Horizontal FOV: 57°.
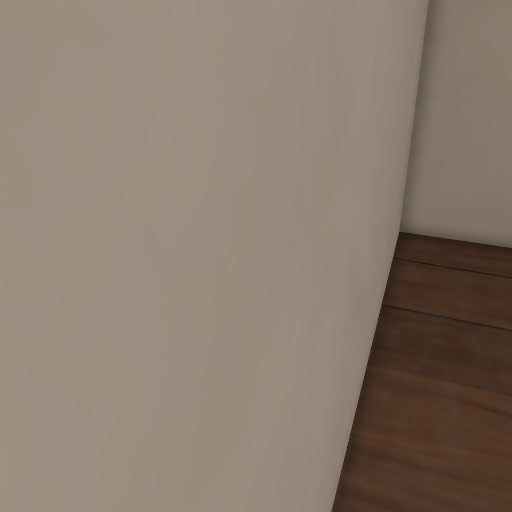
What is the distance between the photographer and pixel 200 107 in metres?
0.129

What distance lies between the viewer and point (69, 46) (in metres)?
0.082

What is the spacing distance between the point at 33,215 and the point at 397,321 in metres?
0.956

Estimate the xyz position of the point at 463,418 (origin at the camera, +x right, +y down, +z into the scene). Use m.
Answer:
(0.356, 0.279, 0.802)

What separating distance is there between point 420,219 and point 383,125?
658 mm

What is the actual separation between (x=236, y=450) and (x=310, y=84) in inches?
6.91

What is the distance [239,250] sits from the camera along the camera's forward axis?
175mm

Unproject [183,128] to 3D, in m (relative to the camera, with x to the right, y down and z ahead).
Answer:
(-0.019, -0.034, 0.123)

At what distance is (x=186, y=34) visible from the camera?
11.7 centimetres

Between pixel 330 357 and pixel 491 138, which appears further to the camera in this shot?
pixel 491 138

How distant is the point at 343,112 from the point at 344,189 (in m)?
0.068

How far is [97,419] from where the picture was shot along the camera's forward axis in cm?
10.9

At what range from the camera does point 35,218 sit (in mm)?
82

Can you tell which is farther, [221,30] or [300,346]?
[300,346]

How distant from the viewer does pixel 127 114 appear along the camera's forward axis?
0.329 ft

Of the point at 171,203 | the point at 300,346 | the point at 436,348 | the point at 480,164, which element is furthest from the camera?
the point at 480,164

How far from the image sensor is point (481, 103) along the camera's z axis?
89.4cm

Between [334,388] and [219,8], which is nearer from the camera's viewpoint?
[219,8]

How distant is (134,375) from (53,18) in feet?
0.271

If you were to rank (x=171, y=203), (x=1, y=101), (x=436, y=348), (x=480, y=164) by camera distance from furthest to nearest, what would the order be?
(x=480, y=164)
(x=436, y=348)
(x=171, y=203)
(x=1, y=101)

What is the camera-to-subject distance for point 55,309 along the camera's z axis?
0.296ft

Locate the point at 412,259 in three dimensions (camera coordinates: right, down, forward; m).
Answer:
(0.366, 0.008, 1.091)
